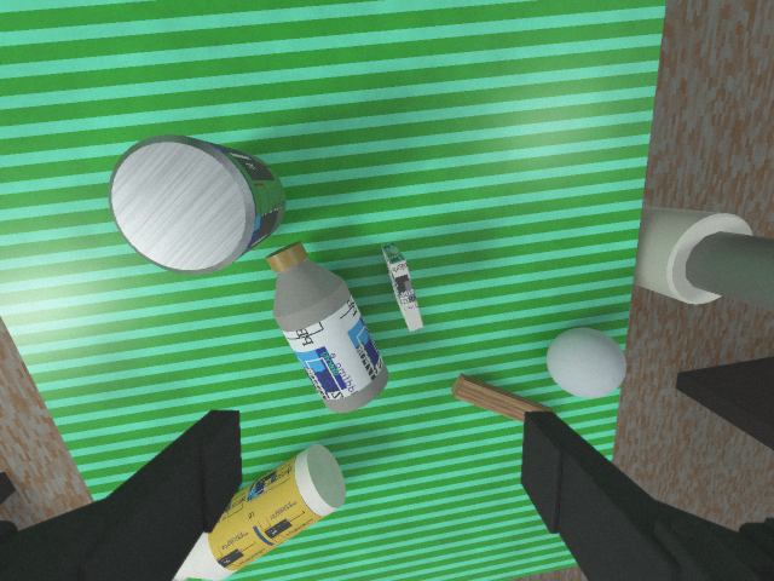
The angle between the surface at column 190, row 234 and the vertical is 90°.
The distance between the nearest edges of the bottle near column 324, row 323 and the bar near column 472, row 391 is 83mm.
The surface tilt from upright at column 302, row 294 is 55°.
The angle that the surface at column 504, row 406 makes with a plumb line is 90°.
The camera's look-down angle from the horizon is 71°.
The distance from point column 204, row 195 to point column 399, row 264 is 125mm.
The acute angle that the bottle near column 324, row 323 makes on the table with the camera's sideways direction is 67°.
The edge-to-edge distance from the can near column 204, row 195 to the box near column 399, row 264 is 87mm.
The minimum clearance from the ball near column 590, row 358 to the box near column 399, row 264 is 147mm.
